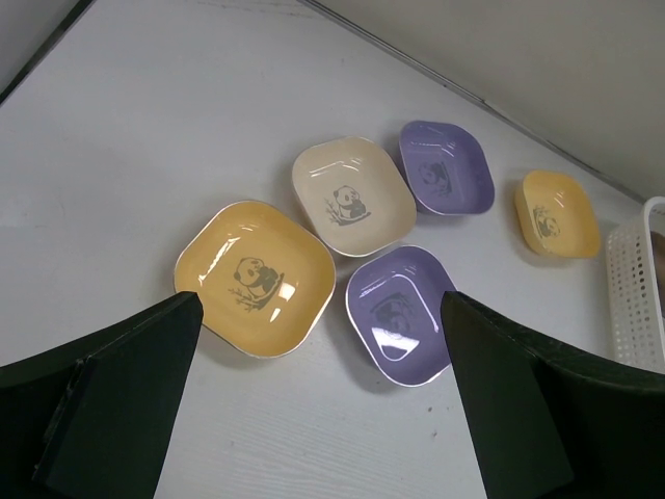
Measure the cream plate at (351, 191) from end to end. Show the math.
Actual size ≈ 14.0 cm
Edge pixels: (326, 143), (382, 247)
Size in pixels = √((382 - 326)² + (247 - 143)²) = 118 px
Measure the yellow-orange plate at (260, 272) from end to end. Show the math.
Actual size ≈ 14.2 cm
Edge pixels: (196, 236), (316, 320)
Size in pixels = √((316 - 196)² + (320 - 236)²) = 146 px
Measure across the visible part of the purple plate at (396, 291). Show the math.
Actual size ≈ 14.5 cm
Edge pixels: (376, 257), (441, 370)
Size in pixels = √((441 - 376)² + (370 - 257)²) = 130 px
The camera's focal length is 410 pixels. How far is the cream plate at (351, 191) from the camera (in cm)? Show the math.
Distance from the camera = focal length · actual size / size in pixels = 410 · 14.0 / 118 = 48.6 cm
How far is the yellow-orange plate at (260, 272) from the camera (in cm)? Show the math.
Distance from the camera = focal length · actual size / size in pixels = 410 · 14.2 / 146 = 39.9 cm
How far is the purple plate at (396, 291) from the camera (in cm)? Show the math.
Distance from the camera = focal length · actual size / size in pixels = 410 · 14.5 / 130 = 45.7 cm
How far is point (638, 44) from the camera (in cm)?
55.4
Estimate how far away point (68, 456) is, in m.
0.077
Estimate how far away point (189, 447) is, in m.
0.354
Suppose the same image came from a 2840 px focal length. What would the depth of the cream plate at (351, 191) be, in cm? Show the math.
Distance from the camera = focal length · actual size / size in pixels = 2840 · 14.0 / 118 = 336.9 cm
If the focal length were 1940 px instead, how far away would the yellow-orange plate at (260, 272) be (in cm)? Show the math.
Distance from the camera = focal length · actual size / size in pixels = 1940 · 14.2 / 146 = 188.7 cm
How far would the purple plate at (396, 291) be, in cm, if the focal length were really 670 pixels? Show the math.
Distance from the camera = focal length · actual size / size in pixels = 670 · 14.5 / 130 = 74.7 cm
